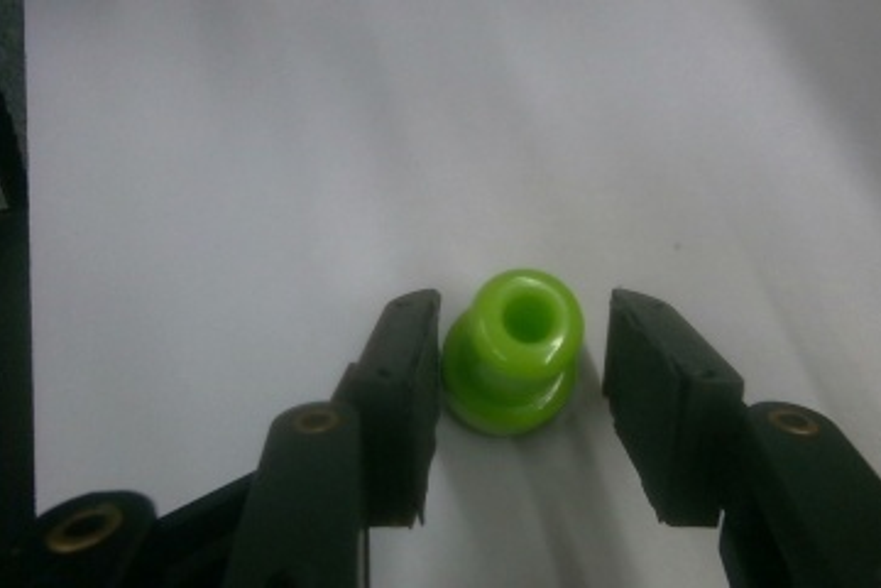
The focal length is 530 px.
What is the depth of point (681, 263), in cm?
12.6
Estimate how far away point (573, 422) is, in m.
0.11
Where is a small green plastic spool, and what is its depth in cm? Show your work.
Location: (515, 336)
Opposite edges: (447, 341), (575, 362)
Size in pixels = sqrt((575 - 447)**2 + (362 - 341)**2) = 130 px
Real size ~ 2.0 cm
Depth = focal length * real size / size in pixels = 530 * 2.0 / 130 = 8.2 cm
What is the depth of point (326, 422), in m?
0.07
